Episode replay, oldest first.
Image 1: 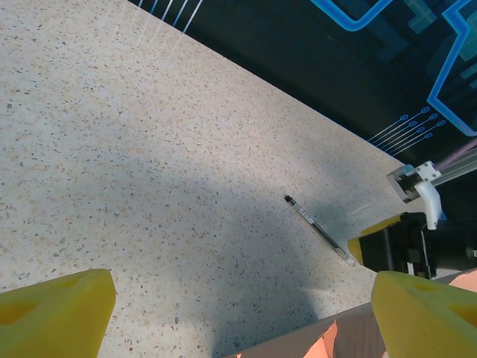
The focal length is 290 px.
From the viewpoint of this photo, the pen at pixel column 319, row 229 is 41.3 centimetres away.
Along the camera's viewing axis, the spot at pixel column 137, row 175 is 29.0 centimetres out.
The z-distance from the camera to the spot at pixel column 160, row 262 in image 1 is 26.2 centimetres.
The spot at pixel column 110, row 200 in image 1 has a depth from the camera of 26.2 centimetres.
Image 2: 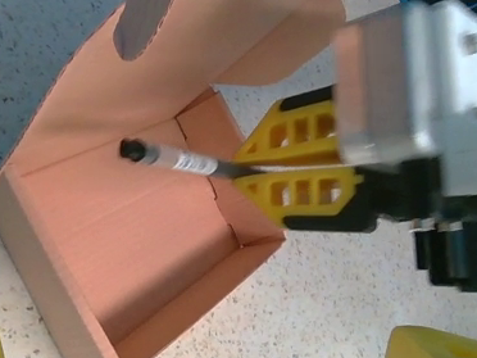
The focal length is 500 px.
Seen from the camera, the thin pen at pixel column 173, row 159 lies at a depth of 19.3 centimetres.
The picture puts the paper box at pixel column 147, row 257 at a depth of 28.5 centimetres.
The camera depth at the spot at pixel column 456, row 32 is 12.9 centimetres.
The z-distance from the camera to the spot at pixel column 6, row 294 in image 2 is 22.2 centimetres.
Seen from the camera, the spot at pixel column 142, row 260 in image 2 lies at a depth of 28.2 centimetres.
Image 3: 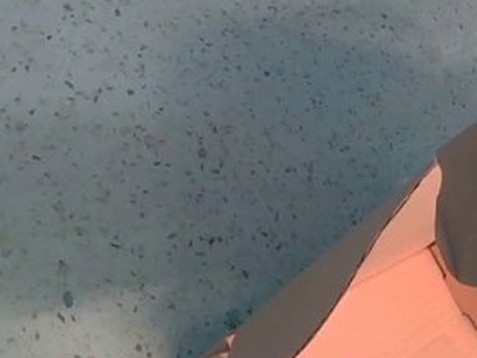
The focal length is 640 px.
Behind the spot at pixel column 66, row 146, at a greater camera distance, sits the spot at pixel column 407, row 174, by 8.5 centimetres.
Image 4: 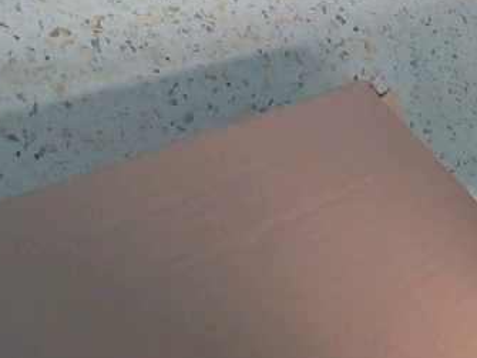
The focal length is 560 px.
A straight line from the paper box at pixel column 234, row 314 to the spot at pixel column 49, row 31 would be 11.4 centimetres long.
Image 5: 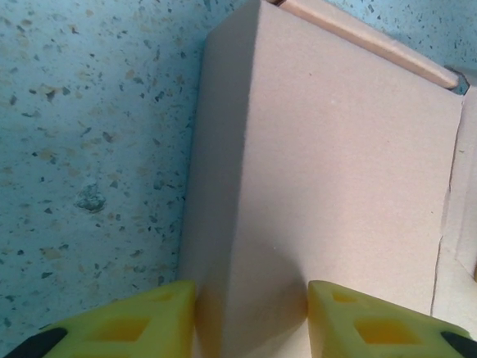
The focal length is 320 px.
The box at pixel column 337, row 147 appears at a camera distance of 9.5 centimetres.
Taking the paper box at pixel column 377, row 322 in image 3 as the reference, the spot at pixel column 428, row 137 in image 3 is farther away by 7.4 centimetres.
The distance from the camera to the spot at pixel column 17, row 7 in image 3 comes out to 25.9 centimetres.
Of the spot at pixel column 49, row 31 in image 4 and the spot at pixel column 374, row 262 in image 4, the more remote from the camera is the spot at pixel column 49, row 31 in image 4.
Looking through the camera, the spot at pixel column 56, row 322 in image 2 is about 22.1 centimetres away.
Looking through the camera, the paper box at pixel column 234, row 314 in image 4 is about 11.6 centimetres away.
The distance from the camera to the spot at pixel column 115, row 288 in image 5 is 10.3 centimetres.
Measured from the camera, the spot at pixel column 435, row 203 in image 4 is 14.6 centimetres away.
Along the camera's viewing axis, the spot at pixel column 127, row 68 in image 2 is 17.6 centimetres out.
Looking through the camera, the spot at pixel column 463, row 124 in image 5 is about 12.4 centimetres away.
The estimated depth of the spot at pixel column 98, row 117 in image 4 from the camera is 18.3 centimetres.
